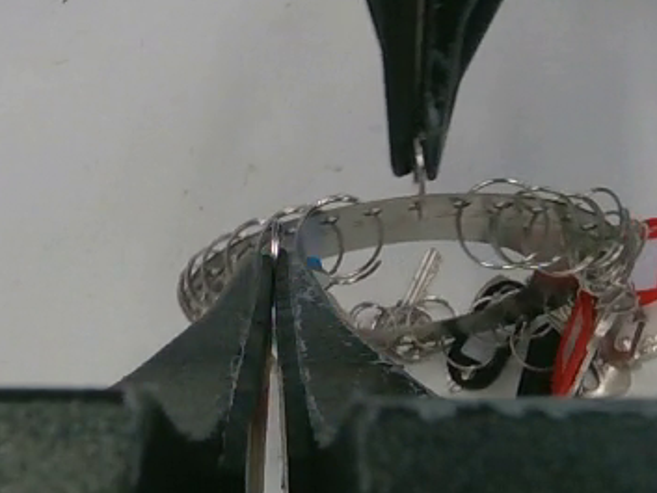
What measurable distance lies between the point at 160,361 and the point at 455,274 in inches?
9.66

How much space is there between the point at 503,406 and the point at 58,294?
388 mm

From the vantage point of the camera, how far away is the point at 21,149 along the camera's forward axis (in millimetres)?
464

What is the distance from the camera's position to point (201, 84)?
439 mm

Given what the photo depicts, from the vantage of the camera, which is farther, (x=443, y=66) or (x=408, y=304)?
(x=408, y=304)

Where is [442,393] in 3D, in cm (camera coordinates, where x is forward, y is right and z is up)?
(29.3, 4.4, -5.6)

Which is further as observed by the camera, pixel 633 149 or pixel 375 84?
pixel 375 84

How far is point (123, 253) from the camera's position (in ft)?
1.279

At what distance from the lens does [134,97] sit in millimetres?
454

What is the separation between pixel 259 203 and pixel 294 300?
0.267 m

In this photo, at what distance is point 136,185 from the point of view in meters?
0.413

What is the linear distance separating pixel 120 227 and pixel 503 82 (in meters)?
0.219

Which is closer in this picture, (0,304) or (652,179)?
(652,179)

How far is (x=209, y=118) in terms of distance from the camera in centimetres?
42.1

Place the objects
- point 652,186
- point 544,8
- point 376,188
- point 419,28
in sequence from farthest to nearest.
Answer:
point 544,8, point 376,188, point 652,186, point 419,28

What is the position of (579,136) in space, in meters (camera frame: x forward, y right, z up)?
(0.338, 0.114, 0.051)

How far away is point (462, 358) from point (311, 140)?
0.152 meters

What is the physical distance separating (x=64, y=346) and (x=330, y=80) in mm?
202

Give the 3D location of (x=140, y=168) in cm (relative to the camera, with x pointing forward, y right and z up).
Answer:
(41.9, -11.0, 4.6)

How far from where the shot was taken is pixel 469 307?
0.305 m

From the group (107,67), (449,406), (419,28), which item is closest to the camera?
(449,406)

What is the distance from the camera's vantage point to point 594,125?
13.31 inches

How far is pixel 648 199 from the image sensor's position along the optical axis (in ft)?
1.025
